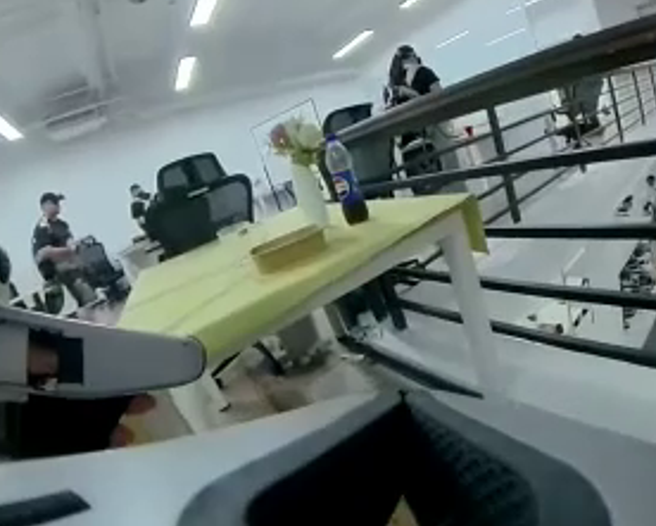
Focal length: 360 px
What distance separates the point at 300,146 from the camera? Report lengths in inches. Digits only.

35.2

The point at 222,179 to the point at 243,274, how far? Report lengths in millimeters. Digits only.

1039

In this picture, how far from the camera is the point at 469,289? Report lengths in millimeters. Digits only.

849

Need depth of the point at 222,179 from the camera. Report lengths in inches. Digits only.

67.1

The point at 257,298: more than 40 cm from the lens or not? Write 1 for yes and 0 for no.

1

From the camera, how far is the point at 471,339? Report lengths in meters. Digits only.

0.908

